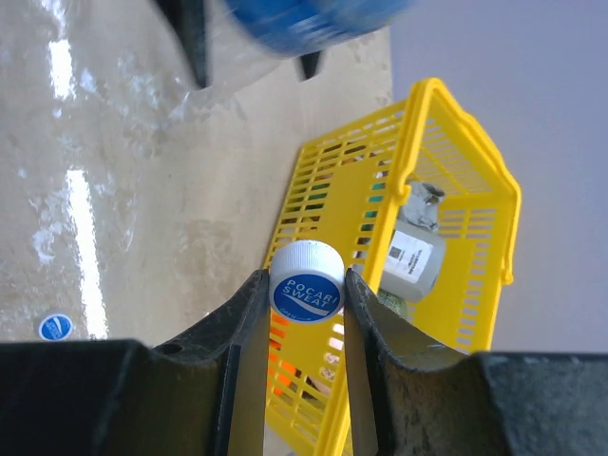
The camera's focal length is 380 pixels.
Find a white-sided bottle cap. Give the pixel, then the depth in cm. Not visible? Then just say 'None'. [305, 293], 13.5cm
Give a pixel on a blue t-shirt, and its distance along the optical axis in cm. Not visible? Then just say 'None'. None
